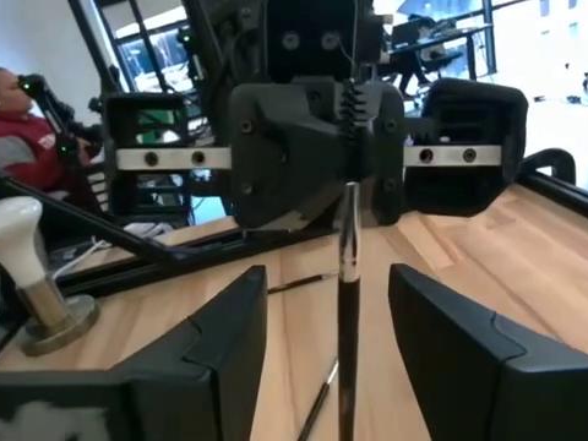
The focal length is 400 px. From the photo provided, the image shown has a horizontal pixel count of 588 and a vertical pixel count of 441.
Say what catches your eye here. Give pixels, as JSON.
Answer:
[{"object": "thin brush", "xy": [346, 265]}]

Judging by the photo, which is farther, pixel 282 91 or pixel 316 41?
pixel 316 41

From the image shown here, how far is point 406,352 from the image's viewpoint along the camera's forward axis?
9.4 centimetres

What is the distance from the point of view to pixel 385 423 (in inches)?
11.01

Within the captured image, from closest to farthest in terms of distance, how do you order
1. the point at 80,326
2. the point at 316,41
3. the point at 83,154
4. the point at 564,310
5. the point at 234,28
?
the point at 316,41 → the point at 234,28 → the point at 564,310 → the point at 80,326 → the point at 83,154

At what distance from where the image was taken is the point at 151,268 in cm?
57.4

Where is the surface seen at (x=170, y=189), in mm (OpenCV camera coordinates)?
(-55, -14, 180)

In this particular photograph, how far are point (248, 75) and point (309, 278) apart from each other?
0.942ft

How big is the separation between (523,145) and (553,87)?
4.35 m

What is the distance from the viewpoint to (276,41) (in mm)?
184

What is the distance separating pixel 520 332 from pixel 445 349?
1.4 cm

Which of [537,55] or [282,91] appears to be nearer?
[282,91]

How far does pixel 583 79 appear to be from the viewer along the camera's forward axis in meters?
3.50

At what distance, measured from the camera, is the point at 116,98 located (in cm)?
16.1

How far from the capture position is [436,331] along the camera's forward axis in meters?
0.08

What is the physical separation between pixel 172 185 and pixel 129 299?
0.43m

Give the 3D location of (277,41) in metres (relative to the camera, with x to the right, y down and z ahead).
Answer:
(-0.008, -0.083, 0.184)

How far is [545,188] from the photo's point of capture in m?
0.50
